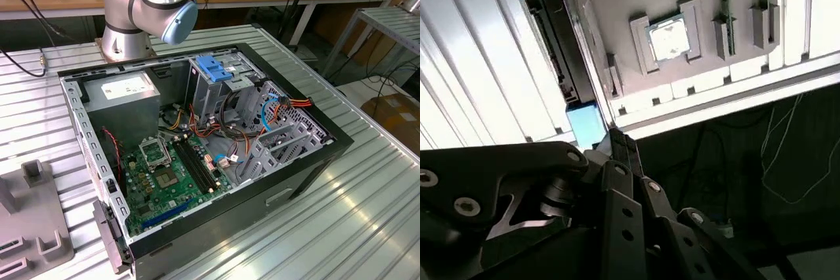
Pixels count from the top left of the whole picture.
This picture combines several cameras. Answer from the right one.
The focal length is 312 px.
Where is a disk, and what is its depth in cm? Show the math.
Location: (585, 125)
Endpoints: (572, 128), (602, 118)
Apparent size = √((602 - 572)² + (128 - 118)²) = 32 px
Physical size ≈ 2.0 cm
Depth = focal length · physical size / apparent size = 312 · 2.0 / 32 = 19.5 cm
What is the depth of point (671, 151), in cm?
135.5
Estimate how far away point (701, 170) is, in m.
1.409
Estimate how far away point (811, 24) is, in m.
0.307
